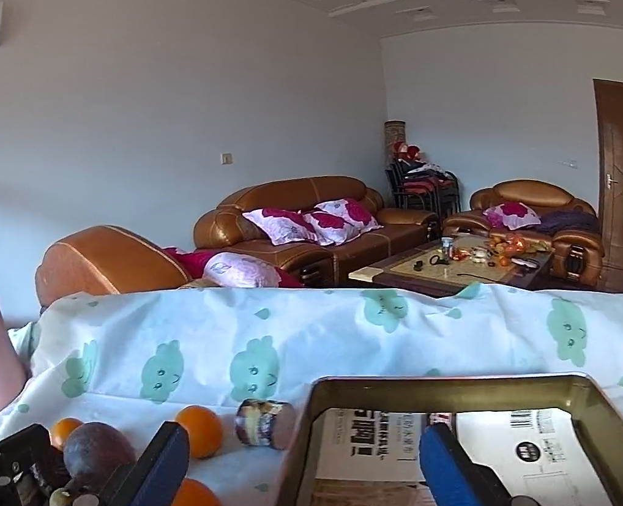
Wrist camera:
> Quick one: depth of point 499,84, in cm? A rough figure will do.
367 centimetres from the camera.
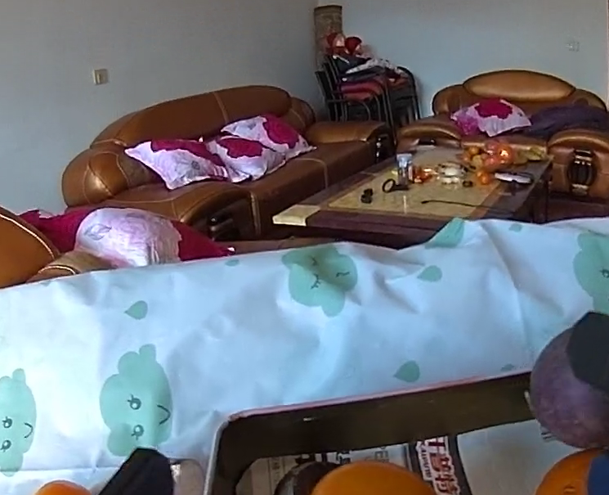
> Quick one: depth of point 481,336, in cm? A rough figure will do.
26 centimetres from the camera.
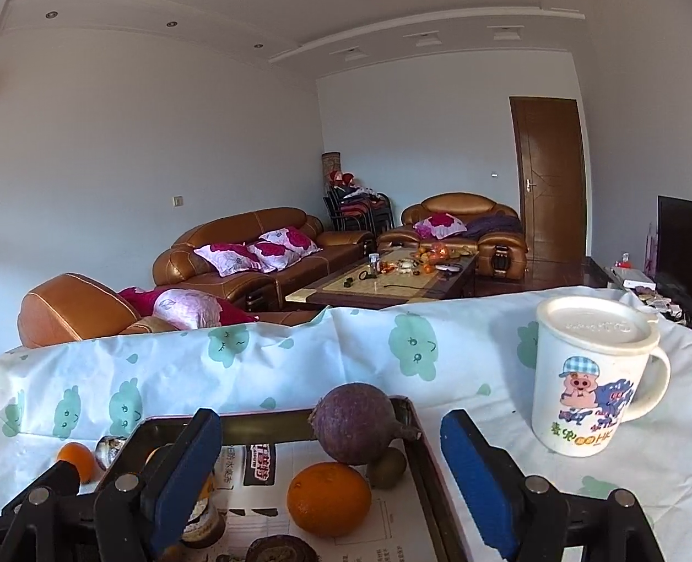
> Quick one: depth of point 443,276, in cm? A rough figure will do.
183 centimetres from the camera.
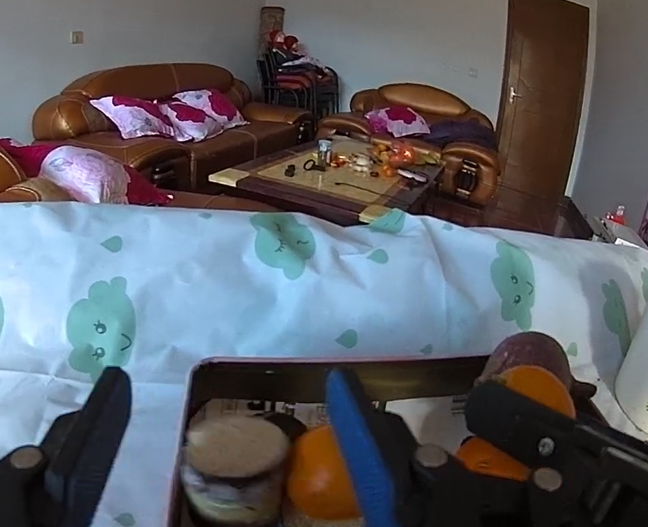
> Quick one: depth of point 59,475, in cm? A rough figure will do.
6 centimetres from the camera.
